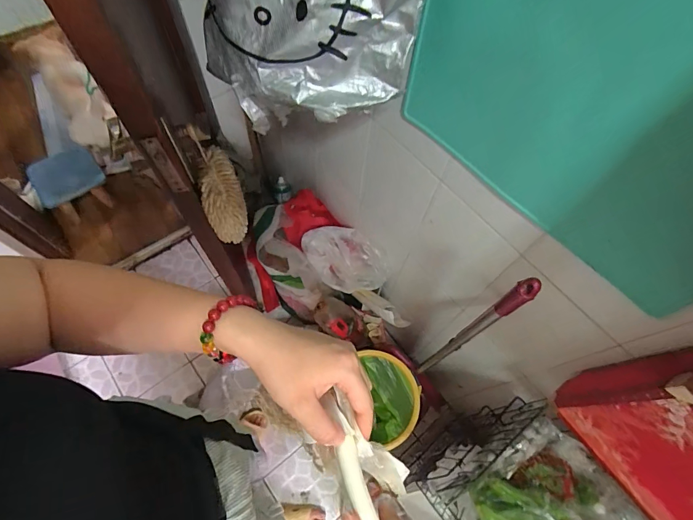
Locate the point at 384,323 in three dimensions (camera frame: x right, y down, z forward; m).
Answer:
(0.133, 0.223, 1.285)

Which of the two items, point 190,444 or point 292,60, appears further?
point 292,60

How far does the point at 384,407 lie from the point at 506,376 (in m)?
0.379

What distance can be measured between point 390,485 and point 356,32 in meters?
0.514

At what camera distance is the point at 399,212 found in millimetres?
903

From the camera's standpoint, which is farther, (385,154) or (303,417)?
(385,154)

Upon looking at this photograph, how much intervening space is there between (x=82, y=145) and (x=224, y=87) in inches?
29.21

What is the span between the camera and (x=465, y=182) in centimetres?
68.1

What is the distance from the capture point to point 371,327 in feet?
4.204

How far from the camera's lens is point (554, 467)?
663mm

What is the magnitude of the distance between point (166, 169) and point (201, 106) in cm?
79.6

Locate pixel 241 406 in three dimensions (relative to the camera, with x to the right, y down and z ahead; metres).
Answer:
(-0.369, 0.519, 1.290)

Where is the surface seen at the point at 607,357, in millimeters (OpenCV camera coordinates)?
(434, 163, 609)

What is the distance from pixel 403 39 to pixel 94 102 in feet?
4.497

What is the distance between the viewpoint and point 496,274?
2.348 feet

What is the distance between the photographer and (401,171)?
815mm

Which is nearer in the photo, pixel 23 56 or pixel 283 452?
pixel 283 452

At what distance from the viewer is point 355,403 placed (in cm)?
29.2

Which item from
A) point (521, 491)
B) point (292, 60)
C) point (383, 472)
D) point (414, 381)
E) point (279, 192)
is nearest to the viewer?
point (383, 472)

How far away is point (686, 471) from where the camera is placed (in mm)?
469

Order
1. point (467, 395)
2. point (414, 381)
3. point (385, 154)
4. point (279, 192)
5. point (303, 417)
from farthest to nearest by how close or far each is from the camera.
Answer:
1. point (279, 192)
2. point (467, 395)
3. point (414, 381)
4. point (385, 154)
5. point (303, 417)

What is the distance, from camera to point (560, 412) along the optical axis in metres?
0.640
